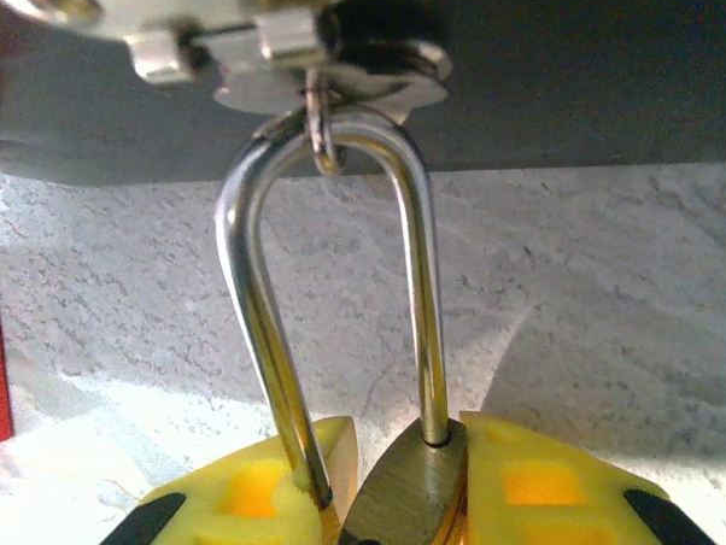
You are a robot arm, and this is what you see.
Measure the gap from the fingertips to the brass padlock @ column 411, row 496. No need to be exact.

0.02 m.

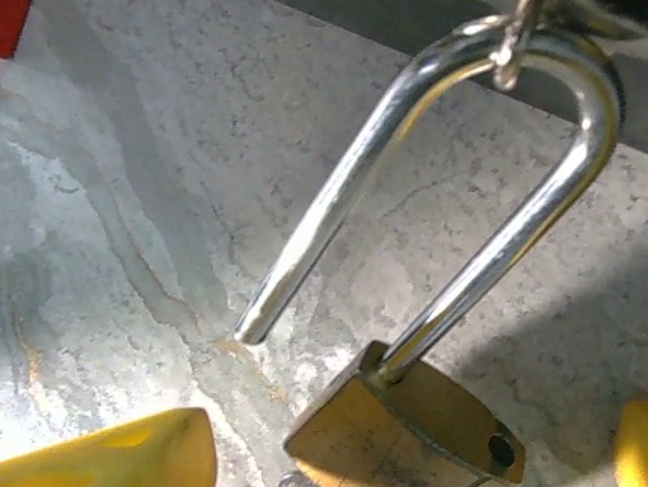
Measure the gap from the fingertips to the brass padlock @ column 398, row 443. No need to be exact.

0.01 m.

